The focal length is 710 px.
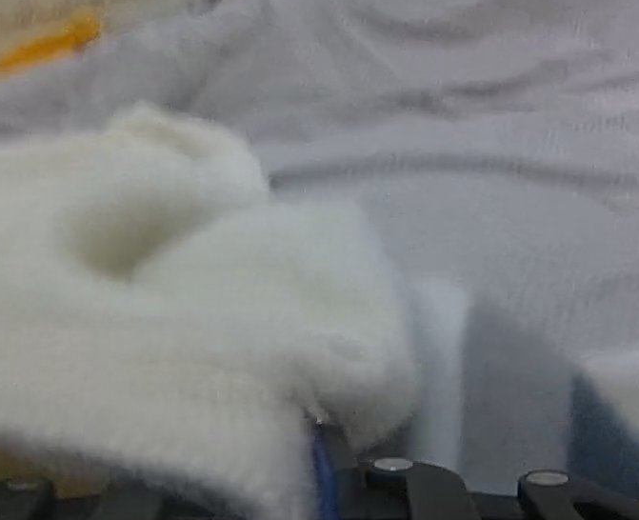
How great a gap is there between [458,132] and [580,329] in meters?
0.275

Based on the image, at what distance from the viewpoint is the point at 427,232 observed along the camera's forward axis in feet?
1.323

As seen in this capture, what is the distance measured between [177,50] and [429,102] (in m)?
0.247

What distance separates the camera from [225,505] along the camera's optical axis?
0.305 ft

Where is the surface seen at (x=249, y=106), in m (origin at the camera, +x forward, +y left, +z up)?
(0.651, 0.065, 0.144)

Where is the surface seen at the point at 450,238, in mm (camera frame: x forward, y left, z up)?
(392, -74, 12)

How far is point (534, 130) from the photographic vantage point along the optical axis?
523 mm

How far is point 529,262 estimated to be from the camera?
0.357m

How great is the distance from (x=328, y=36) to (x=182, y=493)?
616mm

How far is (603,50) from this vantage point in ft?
2.124

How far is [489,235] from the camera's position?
1.277ft

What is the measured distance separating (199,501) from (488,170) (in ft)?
1.374

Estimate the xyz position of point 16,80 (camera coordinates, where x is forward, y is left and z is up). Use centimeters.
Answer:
(66.5, 30.9, 18.6)

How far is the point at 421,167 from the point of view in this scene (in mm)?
496

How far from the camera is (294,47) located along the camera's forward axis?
65.5 centimetres

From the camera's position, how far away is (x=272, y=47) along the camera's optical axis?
657 mm
